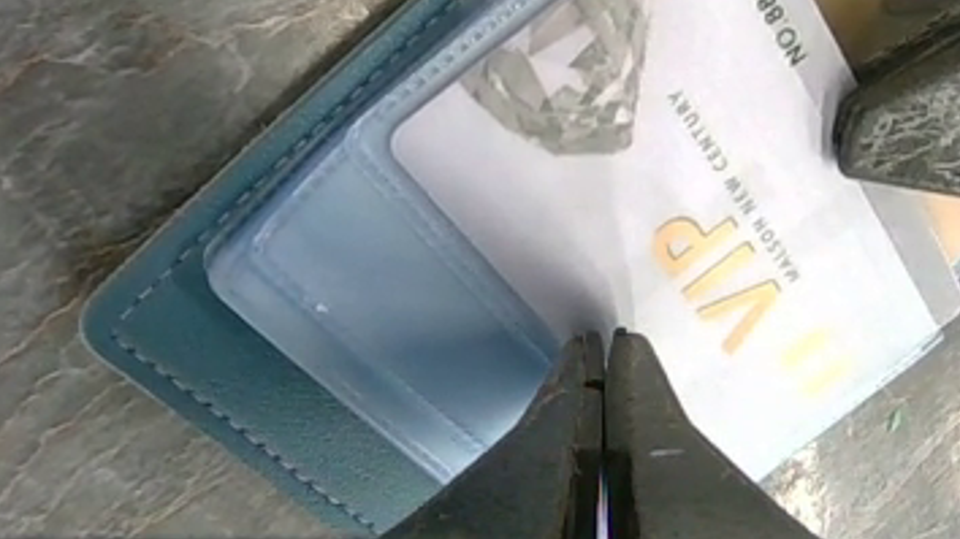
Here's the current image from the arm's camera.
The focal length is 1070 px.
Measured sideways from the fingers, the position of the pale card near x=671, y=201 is 0.9 cm right.
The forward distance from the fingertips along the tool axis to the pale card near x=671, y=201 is 1.5 cm.
